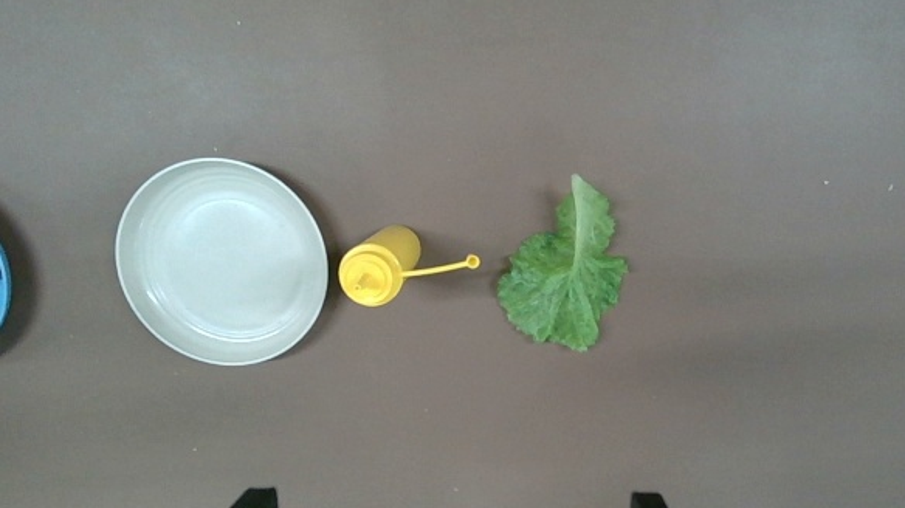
Which way would you flick the yellow squeeze bottle @ (375, 274), left or right from the camera's view, to shrink its gap to the green lettuce leaf @ (566, 281)?
Right
From the camera's view, which way would the yellow squeeze bottle @ (375, 274) have to be slid to move it away from the gripper, right or left?
Left
